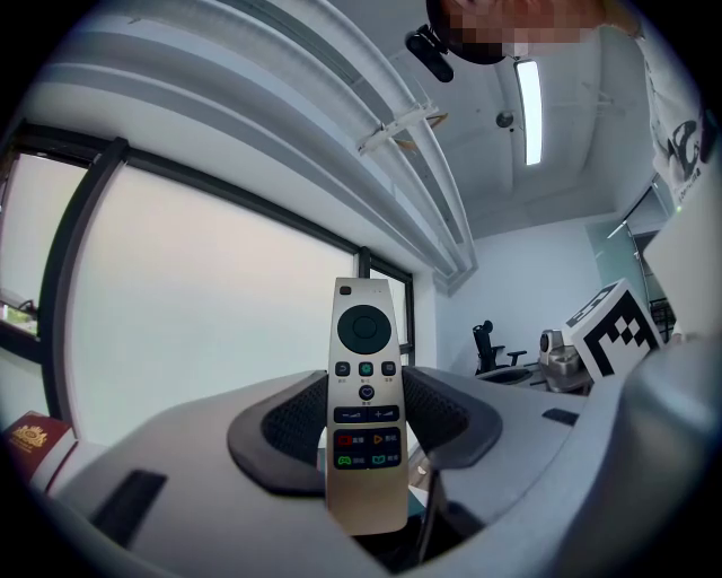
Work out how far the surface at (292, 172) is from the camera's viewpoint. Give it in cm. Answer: Roughly 63.8 cm
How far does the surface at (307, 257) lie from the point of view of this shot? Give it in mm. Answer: Roughly 1054 mm
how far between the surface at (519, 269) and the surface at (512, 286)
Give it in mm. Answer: Roughly 277 mm
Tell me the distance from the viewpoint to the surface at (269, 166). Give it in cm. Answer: Roughly 59.0 cm
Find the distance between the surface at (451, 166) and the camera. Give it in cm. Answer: Roughly 198.8 cm
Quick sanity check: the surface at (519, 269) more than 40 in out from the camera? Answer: Yes
